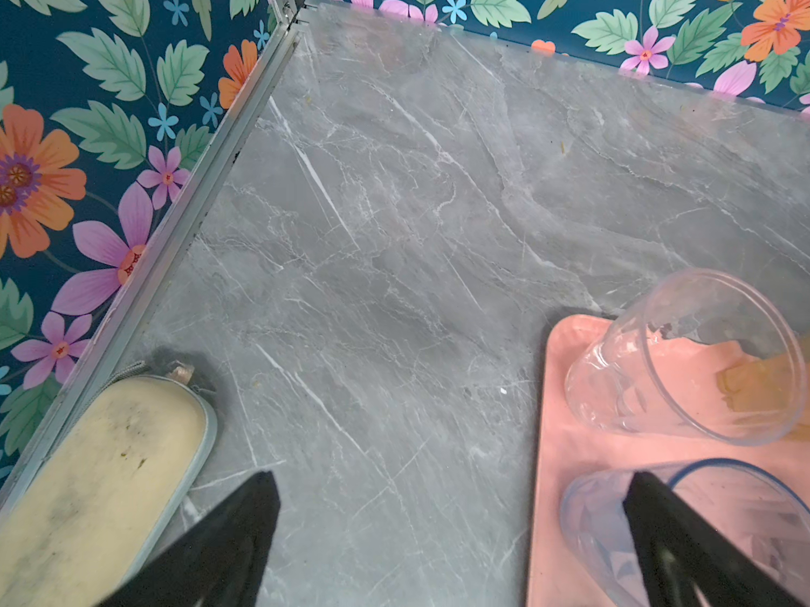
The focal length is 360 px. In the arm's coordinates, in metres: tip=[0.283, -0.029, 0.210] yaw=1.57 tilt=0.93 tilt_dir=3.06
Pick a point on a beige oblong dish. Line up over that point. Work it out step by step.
Beige oblong dish: at (75, 538)
Spot straight below the gripper: (433, 480)
Error right in the picture ≈ -0.202 m
Error up in the picture ≈ -0.026 m
Picture right, in the arm's axes = (cos(yaw), sin(yaw)) = (cos(1.57), sin(1.57)) = (0.001, 1.000)
Picture up, in the arm's axes = (-sin(yaw), cos(yaw)) = (-1.000, 0.001)
Move = error right · picture right + error up · picture up = -0.202 · (0.001, 1.000) + (-0.026) · (-1.000, 0.001) = (0.026, -0.202) m
New position = tip + move = (0.283, -0.029) + (0.026, -0.202) = (0.309, -0.231) m
Length of the move = √(0.026² + (-0.202)²) = 0.204 m
Lined up before the move (within 0.02 m)? 0.204 ≥ 0.02, so no
